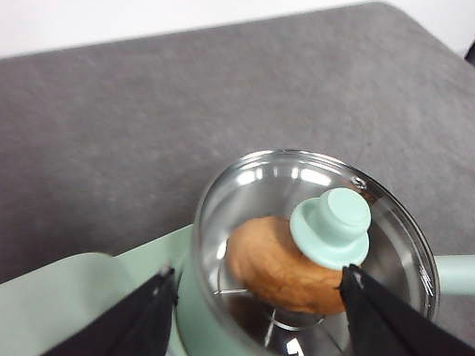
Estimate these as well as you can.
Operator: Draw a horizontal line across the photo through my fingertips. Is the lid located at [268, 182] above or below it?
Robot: above
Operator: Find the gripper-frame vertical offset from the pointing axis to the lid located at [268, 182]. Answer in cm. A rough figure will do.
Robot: down: 4 centimeters
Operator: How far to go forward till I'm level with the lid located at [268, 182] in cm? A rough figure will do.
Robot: ~18 centimeters
